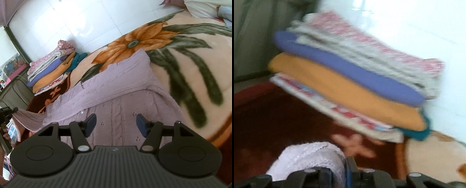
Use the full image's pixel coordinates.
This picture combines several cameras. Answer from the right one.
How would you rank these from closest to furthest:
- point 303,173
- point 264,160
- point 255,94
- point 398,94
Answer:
point 303,173, point 264,160, point 255,94, point 398,94

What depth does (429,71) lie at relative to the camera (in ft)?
1.955

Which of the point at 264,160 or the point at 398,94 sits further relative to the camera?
the point at 398,94

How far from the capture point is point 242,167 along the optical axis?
0.274m

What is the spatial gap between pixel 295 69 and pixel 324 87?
100 mm

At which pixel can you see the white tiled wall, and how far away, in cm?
(434, 5), 68.9 cm

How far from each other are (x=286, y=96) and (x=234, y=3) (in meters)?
0.272

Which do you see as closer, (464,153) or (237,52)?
(237,52)

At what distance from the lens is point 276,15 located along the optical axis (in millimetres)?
591

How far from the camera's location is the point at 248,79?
53.4 cm

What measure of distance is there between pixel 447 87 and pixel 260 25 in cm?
67.5

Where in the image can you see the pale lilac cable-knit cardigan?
[310,159]

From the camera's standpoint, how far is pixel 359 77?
1.829ft

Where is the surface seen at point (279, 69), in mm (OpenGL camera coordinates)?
(-200, 72, -580)

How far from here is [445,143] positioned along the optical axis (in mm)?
619

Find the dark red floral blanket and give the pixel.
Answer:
(265,131)

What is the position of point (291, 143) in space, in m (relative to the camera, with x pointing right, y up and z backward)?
(-0.111, -0.094, -0.386)

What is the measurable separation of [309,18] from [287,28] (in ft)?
0.342

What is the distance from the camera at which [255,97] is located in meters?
0.438

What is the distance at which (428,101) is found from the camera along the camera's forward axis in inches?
30.70
